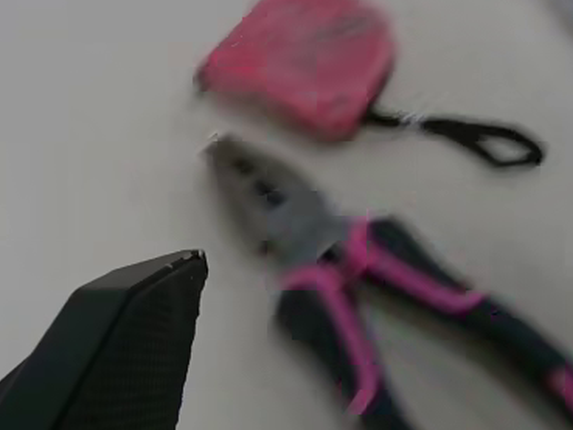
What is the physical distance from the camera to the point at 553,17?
25.5 centimetres

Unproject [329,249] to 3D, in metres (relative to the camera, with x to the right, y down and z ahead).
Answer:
(0.014, 0.011, 0.189)

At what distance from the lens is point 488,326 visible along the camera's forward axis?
167mm

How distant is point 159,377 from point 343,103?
15.5cm

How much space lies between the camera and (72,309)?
74mm

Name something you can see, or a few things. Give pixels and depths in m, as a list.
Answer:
- pliers (416, 283): 0.178 m

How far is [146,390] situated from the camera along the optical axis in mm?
78

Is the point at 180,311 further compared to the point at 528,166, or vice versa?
the point at 528,166

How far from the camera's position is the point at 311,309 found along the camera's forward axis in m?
0.180

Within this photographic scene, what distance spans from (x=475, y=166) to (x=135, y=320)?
173mm

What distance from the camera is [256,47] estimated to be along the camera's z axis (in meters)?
0.235

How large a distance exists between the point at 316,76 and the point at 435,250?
7.7 centimetres

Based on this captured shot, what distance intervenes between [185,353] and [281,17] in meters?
0.177

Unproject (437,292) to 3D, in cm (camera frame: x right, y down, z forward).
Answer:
(4.4, 2.3, 17.5)

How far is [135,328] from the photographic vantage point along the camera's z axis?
76 millimetres

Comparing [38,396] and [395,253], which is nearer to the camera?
[38,396]

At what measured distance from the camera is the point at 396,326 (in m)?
0.192

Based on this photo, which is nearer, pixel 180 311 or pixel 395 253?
pixel 180 311
